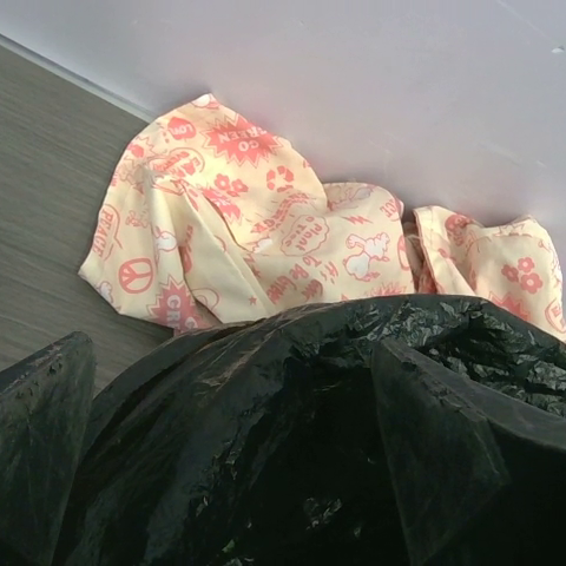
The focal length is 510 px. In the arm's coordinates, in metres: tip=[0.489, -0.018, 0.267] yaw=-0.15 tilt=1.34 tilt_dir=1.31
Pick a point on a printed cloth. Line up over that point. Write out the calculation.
Printed cloth: pixel (231, 242)
Going straight down, the gripper lands at: (85, 449)
Gap right in the image ≈ 0.077 m
Gap up in the image ≈ 0.146 m
Image right, in the arm's axes = (cos(yaw), sin(yaw)) = (cos(-0.15), sin(-0.15)) = (0.989, -0.149)
Image up, in the arm's axes = (-sin(yaw), cos(yaw)) = (0.149, 0.989)
Move = gap right · image right + gap up · image up = 0.077 · (0.989, -0.149) + 0.146 · (0.149, 0.989) = (0.098, 0.133) m
Goal = tip + move = (0.489, -0.018) + (0.098, 0.133) = (0.587, 0.115) m
Length of the move = √(0.098² + 0.133²) = 0.165 m
Already lined up (within 0.02 m)? 0.165 ≥ 0.02, so no
